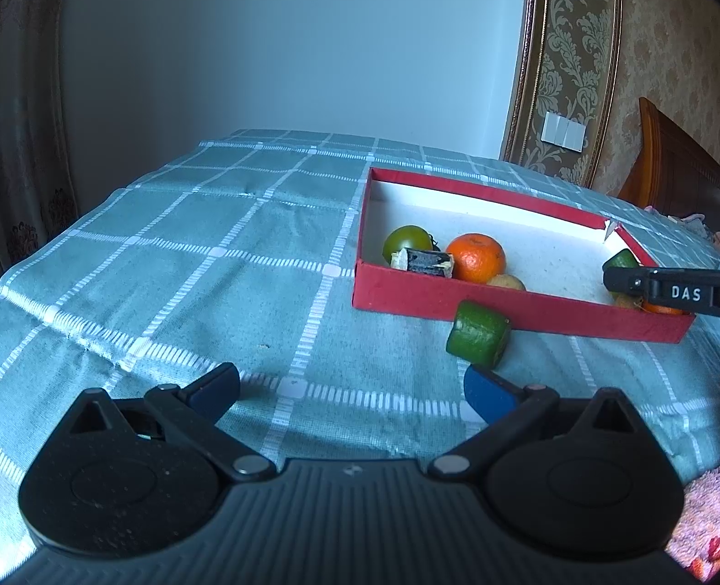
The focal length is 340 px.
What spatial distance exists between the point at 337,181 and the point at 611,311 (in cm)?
32.3

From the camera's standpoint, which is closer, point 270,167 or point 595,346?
point 595,346

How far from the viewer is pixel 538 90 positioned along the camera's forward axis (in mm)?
705

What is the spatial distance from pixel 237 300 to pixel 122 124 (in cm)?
83.2

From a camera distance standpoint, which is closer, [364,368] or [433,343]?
[364,368]

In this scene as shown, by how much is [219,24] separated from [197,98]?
201mm

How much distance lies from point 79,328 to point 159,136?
2.536 feet

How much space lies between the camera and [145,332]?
6.62 inches

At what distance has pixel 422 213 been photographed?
33.3 centimetres

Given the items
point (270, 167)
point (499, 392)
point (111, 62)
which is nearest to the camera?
point (499, 392)

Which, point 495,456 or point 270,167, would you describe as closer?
point 495,456

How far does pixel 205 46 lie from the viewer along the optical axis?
0.60 meters

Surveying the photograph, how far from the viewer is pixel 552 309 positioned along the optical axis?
192 millimetres

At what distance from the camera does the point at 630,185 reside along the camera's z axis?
0.92 metres

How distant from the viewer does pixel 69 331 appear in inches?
6.07

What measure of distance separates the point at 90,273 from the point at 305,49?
727mm

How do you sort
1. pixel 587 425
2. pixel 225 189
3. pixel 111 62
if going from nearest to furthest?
pixel 587 425 < pixel 225 189 < pixel 111 62

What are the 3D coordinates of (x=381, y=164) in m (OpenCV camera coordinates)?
(0.032, -0.187, 0.476)

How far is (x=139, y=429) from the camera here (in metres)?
0.08

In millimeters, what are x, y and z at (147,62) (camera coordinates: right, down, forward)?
(-526, -570, 577)

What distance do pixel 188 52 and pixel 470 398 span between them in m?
0.90

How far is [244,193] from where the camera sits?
1.097 ft

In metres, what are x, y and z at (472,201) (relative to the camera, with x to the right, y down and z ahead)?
(0.121, -0.097, 0.343)
